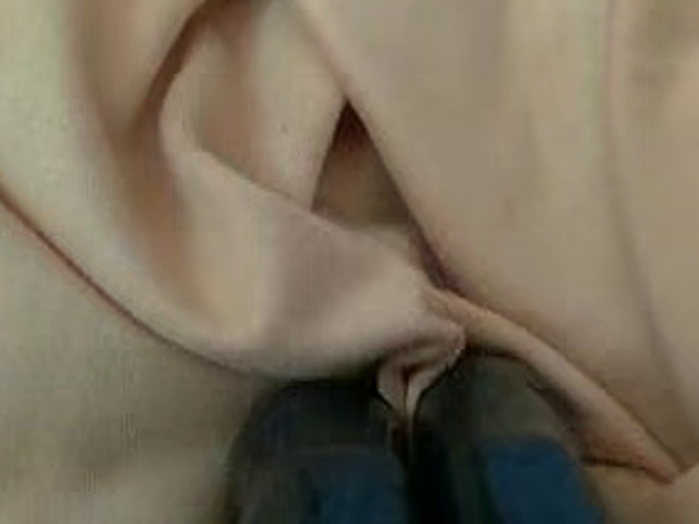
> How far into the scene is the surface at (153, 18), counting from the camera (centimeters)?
9.7 centimeters.
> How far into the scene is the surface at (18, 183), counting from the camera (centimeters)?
8.9 centimeters.
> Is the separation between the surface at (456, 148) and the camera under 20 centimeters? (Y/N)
Y.
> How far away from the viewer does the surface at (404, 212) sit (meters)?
0.098 meters.
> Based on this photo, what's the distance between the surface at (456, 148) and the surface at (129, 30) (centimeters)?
3.3 centimeters.
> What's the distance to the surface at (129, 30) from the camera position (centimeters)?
9.6 centimeters.
